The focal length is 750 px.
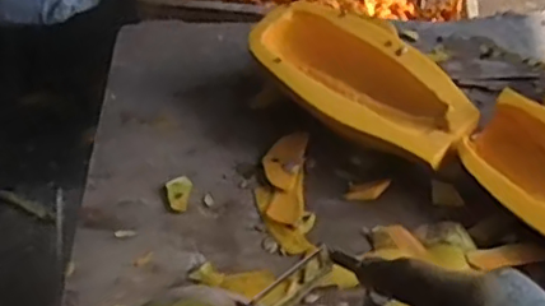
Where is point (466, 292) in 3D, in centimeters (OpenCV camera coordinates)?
(8.6, 6.2, 32.6)

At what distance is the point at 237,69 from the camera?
0.82 meters

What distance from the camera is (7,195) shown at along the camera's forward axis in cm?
121.5

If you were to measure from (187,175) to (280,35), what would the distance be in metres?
0.18

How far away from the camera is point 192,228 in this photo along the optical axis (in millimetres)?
652

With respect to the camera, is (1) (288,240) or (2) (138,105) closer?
(1) (288,240)

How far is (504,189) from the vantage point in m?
0.62

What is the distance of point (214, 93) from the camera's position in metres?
0.79

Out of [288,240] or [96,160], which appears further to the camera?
[96,160]

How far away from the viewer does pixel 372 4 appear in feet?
4.34

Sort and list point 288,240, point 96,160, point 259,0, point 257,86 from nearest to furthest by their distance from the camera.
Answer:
1. point 288,240
2. point 96,160
3. point 257,86
4. point 259,0

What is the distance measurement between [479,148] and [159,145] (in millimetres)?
306

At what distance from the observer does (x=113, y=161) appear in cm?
71.6

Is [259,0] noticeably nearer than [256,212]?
No

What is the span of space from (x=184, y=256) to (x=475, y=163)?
0.860 feet

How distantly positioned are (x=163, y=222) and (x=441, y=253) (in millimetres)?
238

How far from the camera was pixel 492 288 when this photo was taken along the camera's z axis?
0.33 meters

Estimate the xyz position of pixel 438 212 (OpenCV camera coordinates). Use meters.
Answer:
(0.150, 0.054, 0.661)

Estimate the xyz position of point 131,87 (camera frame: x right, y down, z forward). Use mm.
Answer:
(-145, -68, 798)

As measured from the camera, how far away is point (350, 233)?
642 millimetres

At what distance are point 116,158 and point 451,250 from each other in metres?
0.32

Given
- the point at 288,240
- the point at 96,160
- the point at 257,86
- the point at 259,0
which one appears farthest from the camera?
the point at 259,0

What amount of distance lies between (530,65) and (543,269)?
318mm
